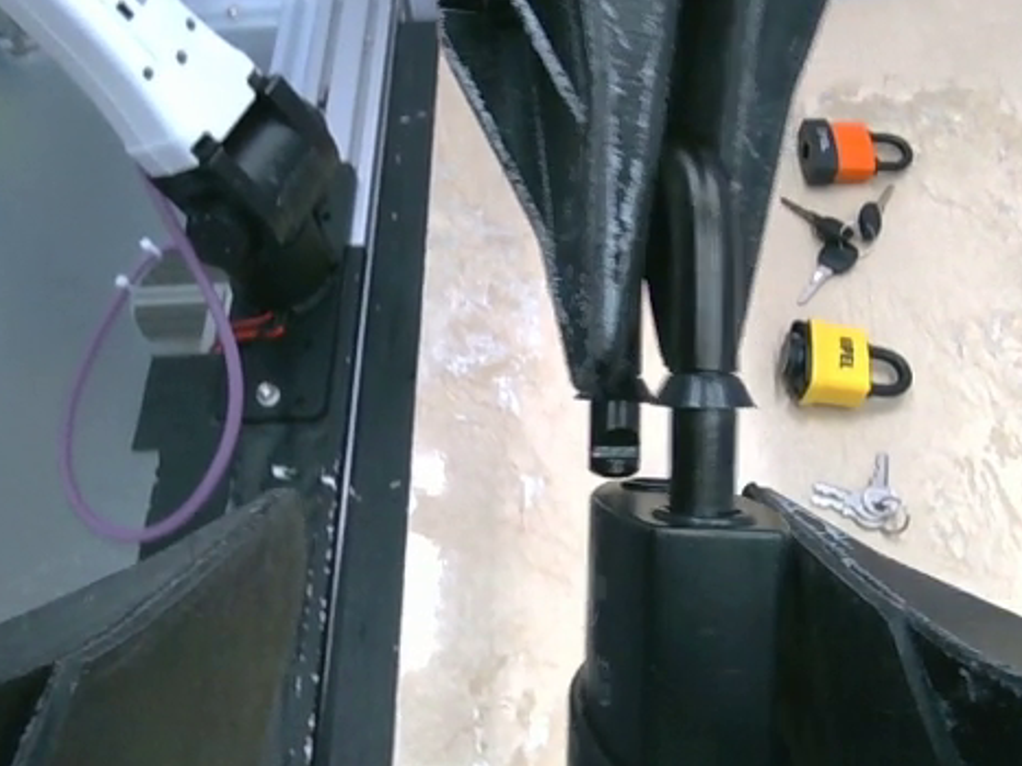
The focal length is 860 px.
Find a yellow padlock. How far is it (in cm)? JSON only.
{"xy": [828, 366], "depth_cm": 47.6}
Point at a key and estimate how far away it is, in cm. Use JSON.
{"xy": [839, 257], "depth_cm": 53.8}
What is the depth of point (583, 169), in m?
0.12
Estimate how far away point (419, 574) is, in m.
0.47
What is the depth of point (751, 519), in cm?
10.8
